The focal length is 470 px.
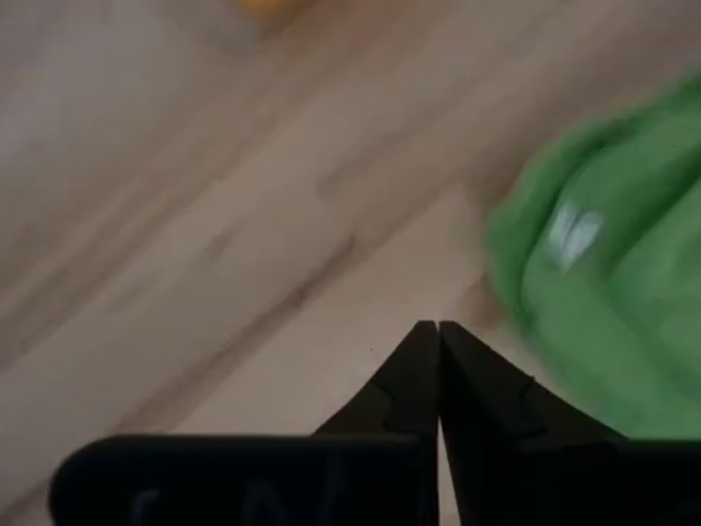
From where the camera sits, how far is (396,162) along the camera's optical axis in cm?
21.6

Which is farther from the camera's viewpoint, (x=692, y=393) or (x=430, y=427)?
(x=692, y=393)

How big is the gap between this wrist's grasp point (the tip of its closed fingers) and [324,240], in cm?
12.1

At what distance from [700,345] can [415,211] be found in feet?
0.504

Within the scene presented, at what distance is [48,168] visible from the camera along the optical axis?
8.84 inches

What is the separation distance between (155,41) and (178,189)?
65 mm

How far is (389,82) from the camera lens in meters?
0.213

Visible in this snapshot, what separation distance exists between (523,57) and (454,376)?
18.1 cm

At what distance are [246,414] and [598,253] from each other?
7.16 inches

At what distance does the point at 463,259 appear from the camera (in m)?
0.218

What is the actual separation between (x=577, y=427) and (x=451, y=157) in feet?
0.565

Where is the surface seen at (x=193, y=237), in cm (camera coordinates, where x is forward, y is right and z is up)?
(22.4, -7.1, 1.2)

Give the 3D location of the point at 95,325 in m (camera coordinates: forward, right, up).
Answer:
(0.229, -0.116, -0.029)

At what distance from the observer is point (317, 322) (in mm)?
224

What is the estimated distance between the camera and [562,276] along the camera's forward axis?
0.699 ft

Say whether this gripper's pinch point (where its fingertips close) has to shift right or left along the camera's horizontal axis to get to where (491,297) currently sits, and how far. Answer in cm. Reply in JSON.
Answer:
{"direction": "right", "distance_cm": 4.5}

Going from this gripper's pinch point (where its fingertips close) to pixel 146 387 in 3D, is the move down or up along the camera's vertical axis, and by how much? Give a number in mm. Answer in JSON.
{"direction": "down", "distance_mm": 38}

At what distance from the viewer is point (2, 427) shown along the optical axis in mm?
235

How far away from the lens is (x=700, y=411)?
21.4cm

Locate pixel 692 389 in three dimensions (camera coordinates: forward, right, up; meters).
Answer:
(0.213, 0.168, -0.062)

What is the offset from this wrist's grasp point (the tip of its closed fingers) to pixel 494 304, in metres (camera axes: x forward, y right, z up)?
(0.111, 0.047, 0.000)

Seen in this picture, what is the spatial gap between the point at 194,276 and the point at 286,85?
9.6 cm

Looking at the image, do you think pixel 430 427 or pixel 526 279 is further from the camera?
pixel 526 279

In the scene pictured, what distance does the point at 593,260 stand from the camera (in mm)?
210

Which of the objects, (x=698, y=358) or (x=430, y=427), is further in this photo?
(x=698, y=358)
